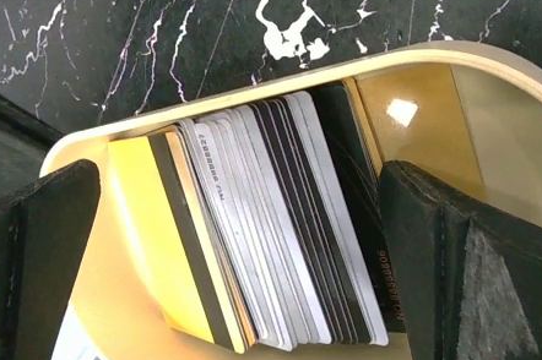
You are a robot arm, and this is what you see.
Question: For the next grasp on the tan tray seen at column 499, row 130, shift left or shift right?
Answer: Right.

